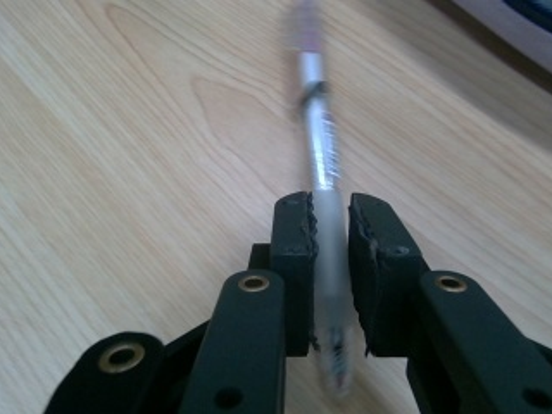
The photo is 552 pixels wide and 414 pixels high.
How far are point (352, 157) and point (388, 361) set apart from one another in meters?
0.066

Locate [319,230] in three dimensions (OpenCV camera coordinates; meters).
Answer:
(0.012, 0.006, 0.097)

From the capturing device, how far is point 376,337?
0.244ft

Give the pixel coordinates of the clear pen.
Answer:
[325,199]

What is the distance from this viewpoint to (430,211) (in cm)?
11.7

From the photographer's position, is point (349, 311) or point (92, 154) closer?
point (349, 311)

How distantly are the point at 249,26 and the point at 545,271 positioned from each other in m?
0.141

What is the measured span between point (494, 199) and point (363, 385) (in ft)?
0.242

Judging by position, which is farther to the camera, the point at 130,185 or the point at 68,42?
the point at 68,42

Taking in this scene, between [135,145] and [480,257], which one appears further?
[135,145]

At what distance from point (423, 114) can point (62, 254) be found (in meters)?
0.128

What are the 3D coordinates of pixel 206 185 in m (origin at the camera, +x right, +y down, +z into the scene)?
(-0.023, -0.007, 0.124)

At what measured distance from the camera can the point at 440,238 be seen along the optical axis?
11.3 cm

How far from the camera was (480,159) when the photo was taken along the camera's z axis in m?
0.124

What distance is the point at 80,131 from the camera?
0.446 ft

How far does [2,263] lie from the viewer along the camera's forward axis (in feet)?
0.381

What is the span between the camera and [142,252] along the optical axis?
115mm

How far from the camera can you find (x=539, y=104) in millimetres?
133
